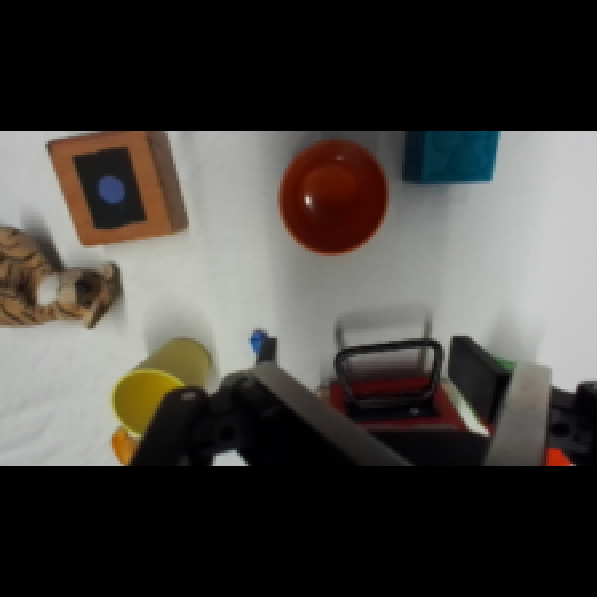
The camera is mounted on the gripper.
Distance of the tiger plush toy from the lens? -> 30.0 centimeters
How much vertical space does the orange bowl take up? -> 6.9 centimeters
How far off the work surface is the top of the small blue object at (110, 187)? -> 3.7 centimeters
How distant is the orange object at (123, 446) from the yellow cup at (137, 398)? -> 12.3 centimeters
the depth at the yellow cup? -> 31.5 centimeters
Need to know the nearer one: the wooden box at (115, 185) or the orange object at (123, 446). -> the wooden box
